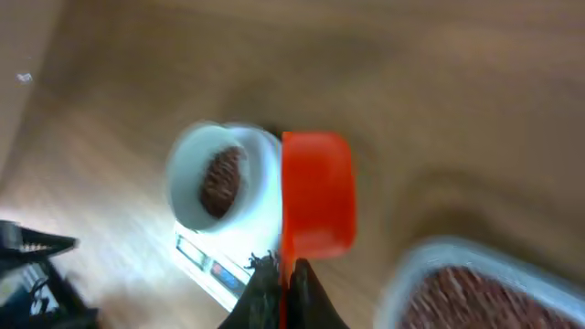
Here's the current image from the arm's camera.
### camera to pixel (307, 181) distance pls
Tell me briefly.
3.9 inches.

### Is pixel (419, 283) further back in the scene than pixel (401, 101)?
No

### what is distance of pixel (304, 77) to the camera
Tell me briefly.
Looks like 14.8 inches.

### Say the depth of pixel (272, 148). Answer in a sentence.
The depth is 13.5 inches.

